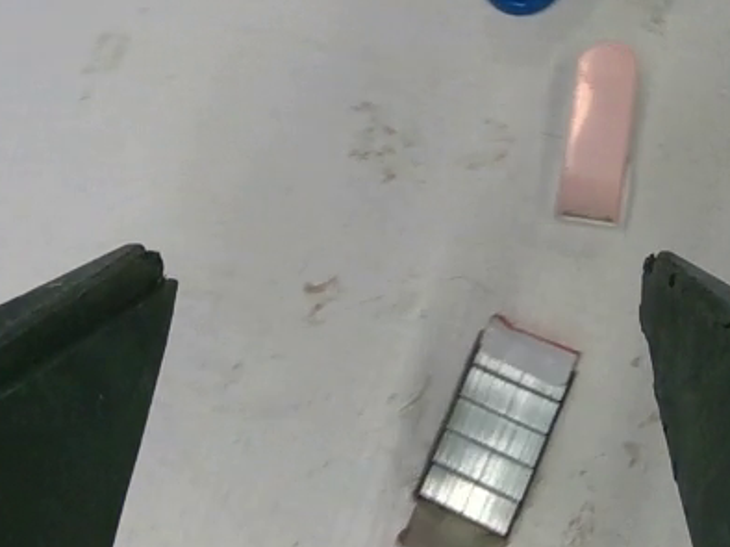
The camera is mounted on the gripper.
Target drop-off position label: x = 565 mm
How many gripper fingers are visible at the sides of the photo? There are two gripper fingers visible.
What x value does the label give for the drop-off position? The label gives an x value of 565 mm.
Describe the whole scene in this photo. Two dark gripper fingers frame a pale, smudged surface. On it are a narrow pink object with a rounded end and a silvery object divided into segments. Part of something round and blue shows at the top edge.
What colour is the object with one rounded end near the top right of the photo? Pale pink
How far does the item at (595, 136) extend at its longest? 7.3cm
